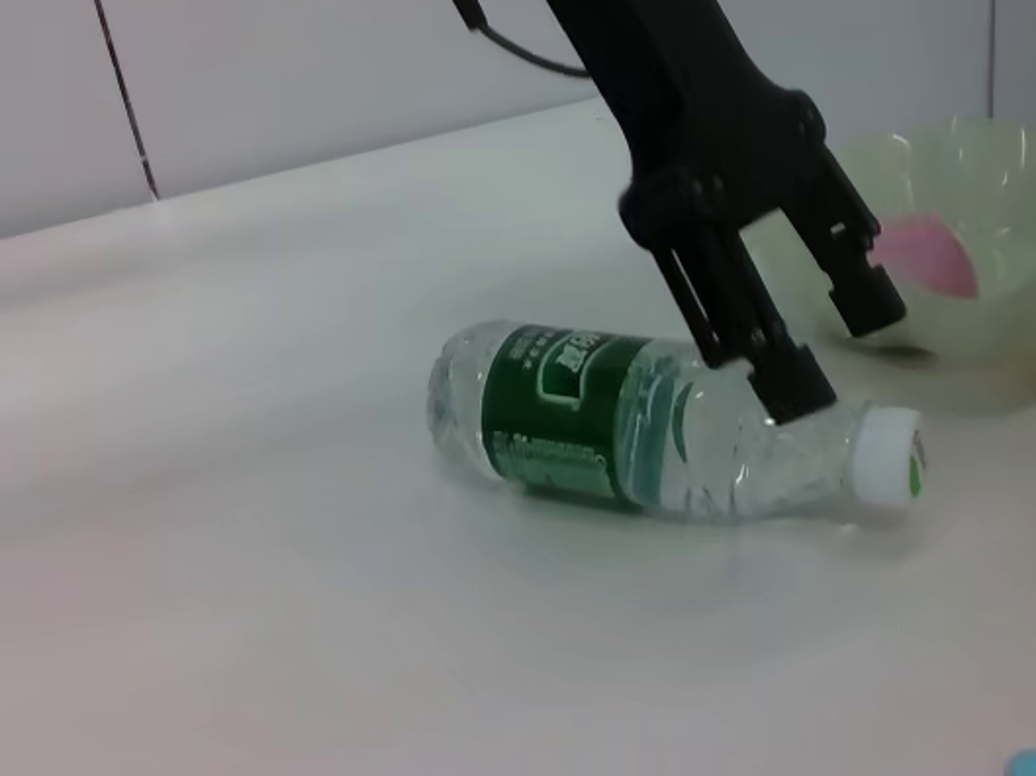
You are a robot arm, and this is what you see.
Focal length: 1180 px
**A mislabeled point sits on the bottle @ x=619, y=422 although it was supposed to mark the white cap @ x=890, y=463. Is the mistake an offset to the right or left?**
Left

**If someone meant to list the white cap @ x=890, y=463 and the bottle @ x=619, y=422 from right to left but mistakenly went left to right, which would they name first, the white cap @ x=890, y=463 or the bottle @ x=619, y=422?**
The bottle

